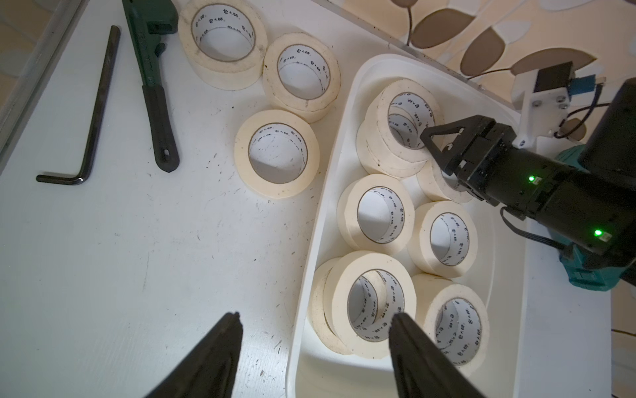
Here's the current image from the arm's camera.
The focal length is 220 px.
* **farther from camera (the point at (x=577, y=150) vs the point at (x=424, y=205)):** The point at (x=577, y=150)
* **the point at (x=142, y=341) distance to camera:** 0.265 metres
* **the point at (x=334, y=153) depth estimate:** 0.263 metres
* **the point at (x=269, y=244) camera depth:** 0.317 metres
* **measured distance the point at (x=269, y=244) to the point at (x=397, y=70):** 0.299 metres
* **the point at (x=118, y=81) depth estimate:** 0.290 metres
